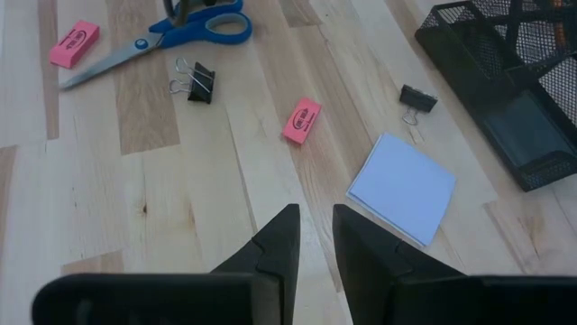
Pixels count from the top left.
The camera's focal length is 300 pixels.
Q1. Suppose the photo fades out column by column, beginning on the right. Is the pink eraser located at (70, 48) gone before the middle of the picture? Format: JSON
A1. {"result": "no"}

Q2. Camera's view: is leftward or rightward the way to push the black binder clip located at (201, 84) so it ends up touching the pink eraser? Format: JSON
A2. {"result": "leftward"}

Q3. If the gripper is at the image centre, which way, right or left, must it move in the image to get away from the black binder clip? Format: JSON
A3. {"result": "right"}

